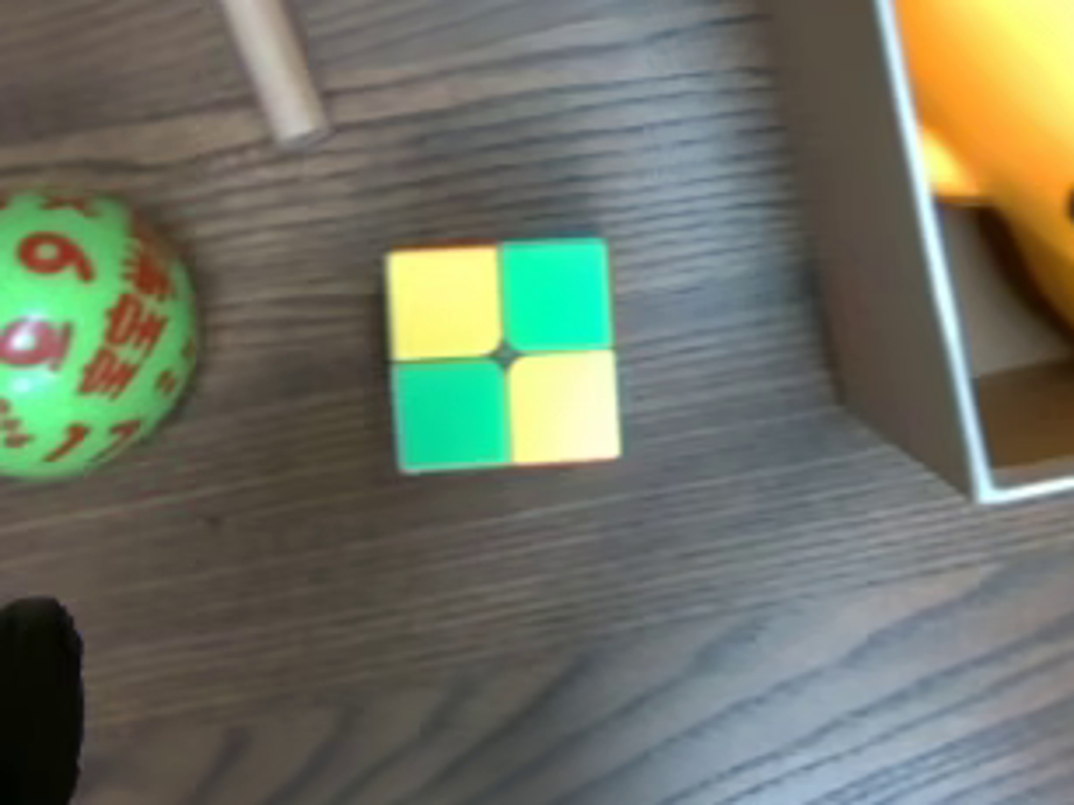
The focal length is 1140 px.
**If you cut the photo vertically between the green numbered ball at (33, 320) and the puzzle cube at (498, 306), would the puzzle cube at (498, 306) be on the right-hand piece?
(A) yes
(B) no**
A

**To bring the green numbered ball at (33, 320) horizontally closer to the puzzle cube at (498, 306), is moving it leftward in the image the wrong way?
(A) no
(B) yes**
B

